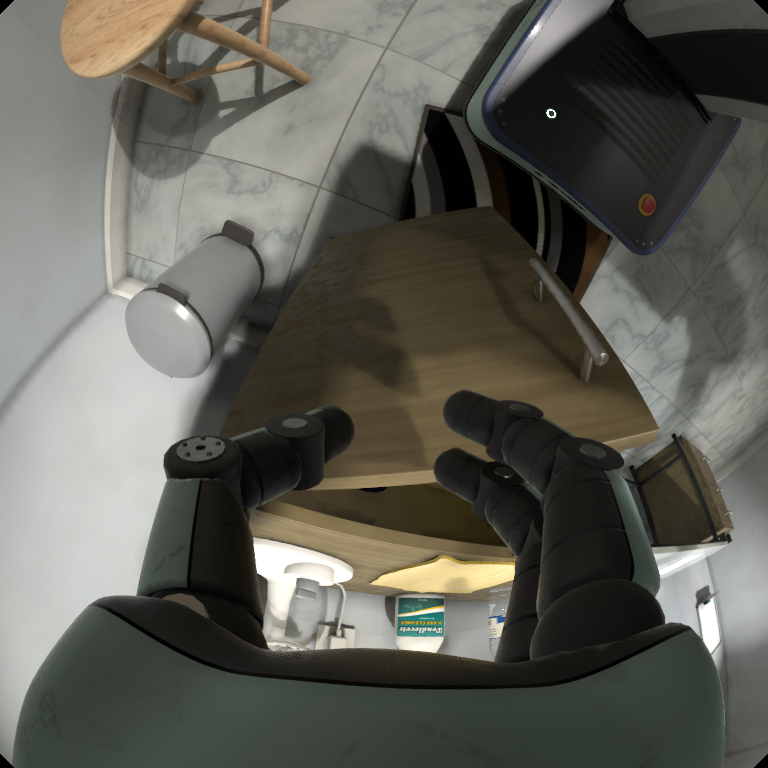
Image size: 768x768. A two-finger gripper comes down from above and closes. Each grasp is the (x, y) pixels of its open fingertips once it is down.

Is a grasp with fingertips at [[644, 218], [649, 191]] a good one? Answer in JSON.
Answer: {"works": true}

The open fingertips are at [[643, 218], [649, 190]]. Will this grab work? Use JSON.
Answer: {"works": true}

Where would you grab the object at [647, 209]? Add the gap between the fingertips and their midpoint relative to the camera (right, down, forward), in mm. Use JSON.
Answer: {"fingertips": [[643, 217], [651, 192]], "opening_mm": 58, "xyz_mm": [520, -353, 410]}

